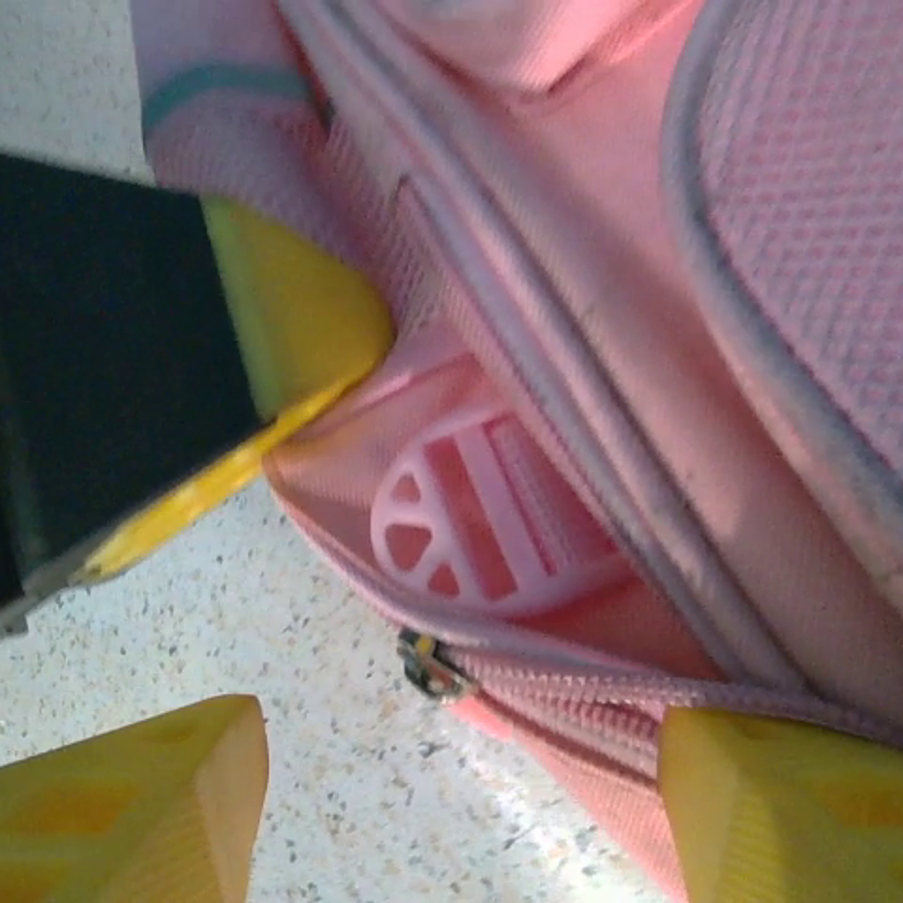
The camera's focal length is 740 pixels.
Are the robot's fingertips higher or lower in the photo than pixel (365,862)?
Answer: Higher
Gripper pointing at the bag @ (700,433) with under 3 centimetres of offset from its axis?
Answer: No
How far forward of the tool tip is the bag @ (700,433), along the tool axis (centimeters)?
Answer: Roughly 1.5 centimetres
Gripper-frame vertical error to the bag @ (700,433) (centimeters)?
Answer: Up by 3.5 centimetres
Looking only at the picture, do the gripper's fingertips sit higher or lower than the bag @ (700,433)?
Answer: Lower
